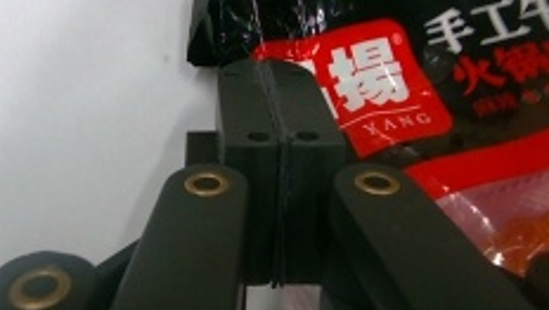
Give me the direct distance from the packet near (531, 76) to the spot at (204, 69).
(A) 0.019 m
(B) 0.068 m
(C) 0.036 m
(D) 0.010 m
B

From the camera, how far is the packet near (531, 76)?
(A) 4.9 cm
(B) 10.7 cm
B

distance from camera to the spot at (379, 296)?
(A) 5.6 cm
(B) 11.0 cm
A

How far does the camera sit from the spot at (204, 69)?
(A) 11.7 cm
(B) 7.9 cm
A

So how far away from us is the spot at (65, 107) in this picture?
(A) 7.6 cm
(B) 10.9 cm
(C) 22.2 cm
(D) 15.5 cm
B

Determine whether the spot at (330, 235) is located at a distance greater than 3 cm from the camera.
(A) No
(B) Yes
B

